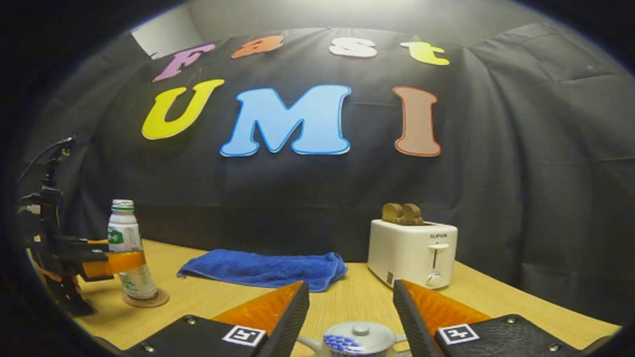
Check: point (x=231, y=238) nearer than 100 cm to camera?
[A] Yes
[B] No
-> A
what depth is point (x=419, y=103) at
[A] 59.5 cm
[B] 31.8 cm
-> A
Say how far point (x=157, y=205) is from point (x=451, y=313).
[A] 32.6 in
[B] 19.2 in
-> A
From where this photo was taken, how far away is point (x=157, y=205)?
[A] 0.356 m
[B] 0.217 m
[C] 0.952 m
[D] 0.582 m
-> D
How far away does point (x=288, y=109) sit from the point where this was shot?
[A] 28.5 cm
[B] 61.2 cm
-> B
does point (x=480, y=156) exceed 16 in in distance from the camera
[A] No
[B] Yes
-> B
